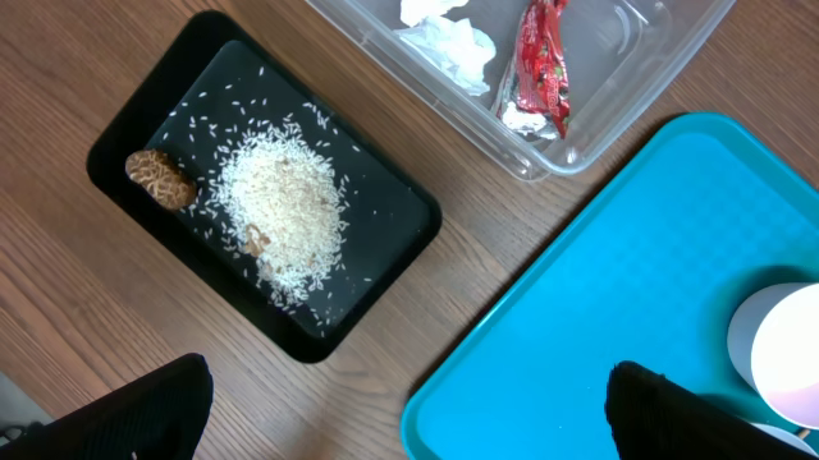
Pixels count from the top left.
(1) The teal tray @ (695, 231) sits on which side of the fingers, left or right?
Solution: Right.
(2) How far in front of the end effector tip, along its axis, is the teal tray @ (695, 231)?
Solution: 26.4 cm.
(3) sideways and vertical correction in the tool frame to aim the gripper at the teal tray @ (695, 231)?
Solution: 25.6 cm to the right, then 9.1 cm down.
